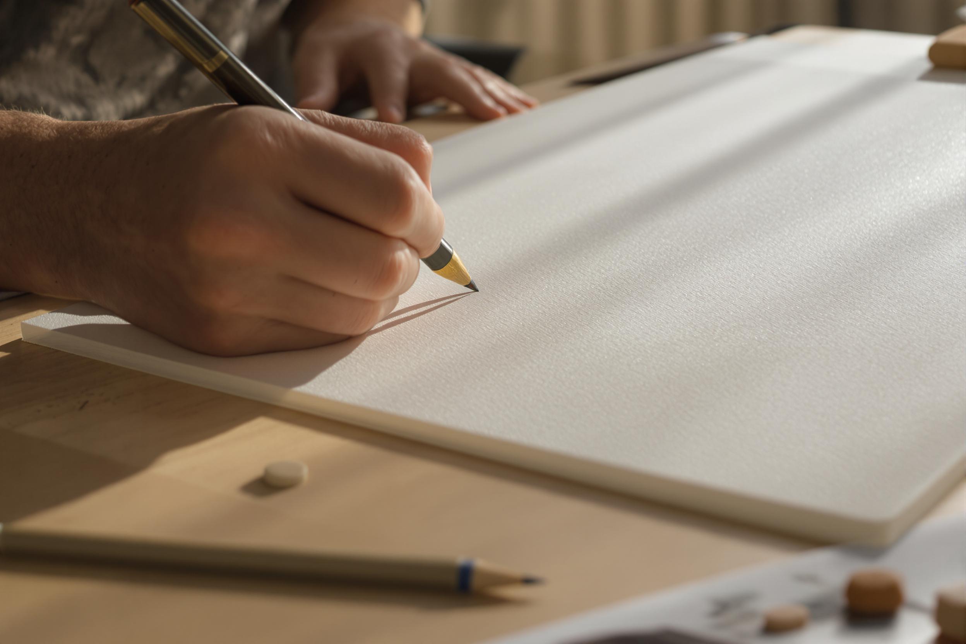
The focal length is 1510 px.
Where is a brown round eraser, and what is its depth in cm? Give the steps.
Location: (874, 592)
Edge pixels: (845, 594), (901, 589)
Span in pixels = √((901 − 845)² + (594 − 589)²) = 56 px
Real span ≈ 1.9 cm
Distance from the camera = focal length × real span / span in pixels = 1510 × 1.9 / 56 = 51.2 cm
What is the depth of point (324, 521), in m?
0.57
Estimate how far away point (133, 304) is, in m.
0.70
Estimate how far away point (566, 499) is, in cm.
57.3
